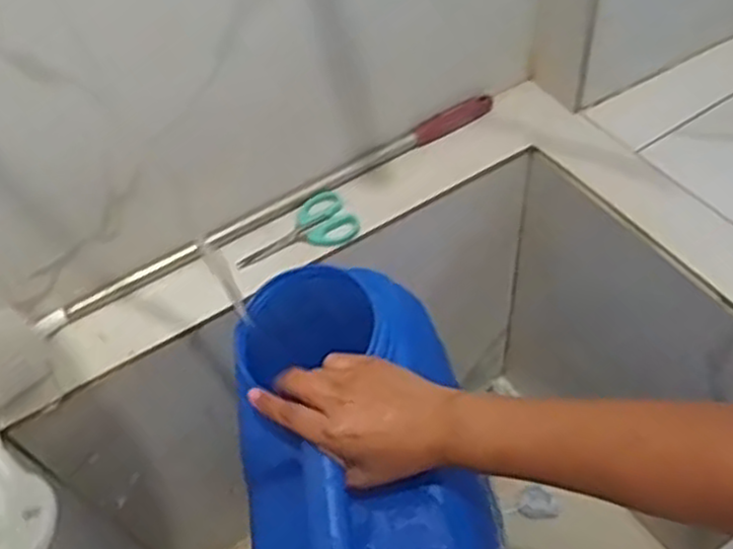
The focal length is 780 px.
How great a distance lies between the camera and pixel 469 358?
44.23 inches

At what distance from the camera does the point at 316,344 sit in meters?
0.61

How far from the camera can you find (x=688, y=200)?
783 millimetres

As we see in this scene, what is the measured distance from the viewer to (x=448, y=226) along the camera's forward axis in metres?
1.04

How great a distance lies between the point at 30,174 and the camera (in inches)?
24.37

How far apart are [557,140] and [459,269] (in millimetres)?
282

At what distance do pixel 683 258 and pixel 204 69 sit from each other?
467 mm

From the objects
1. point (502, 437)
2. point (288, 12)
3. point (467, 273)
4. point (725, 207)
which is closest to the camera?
point (502, 437)

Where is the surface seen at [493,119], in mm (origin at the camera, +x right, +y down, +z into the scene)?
(141, -173, 866)

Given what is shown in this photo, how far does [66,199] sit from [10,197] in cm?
4.5

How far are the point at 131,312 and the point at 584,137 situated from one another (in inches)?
19.66

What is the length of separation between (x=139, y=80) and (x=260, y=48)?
0.353 ft

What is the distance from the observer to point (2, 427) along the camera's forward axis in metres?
0.66

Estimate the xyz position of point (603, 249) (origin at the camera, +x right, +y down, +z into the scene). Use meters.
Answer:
(0.251, -0.026, 0.827)

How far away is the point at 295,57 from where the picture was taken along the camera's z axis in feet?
2.28

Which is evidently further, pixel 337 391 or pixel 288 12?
pixel 288 12

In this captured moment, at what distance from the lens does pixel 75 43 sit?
58.6 centimetres

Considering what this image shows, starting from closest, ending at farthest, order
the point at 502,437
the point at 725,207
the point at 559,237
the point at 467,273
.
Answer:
the point at 502,437
the point at 725,207
the point at 559,237
the point at 467,273

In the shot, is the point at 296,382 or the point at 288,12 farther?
the point at 288,12

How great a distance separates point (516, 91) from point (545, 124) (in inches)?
2.16

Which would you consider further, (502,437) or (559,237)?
(559,237)

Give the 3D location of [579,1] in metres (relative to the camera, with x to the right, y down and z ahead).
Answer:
(0.214, -0.274, 0.784)

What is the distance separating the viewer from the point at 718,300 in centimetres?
71.7
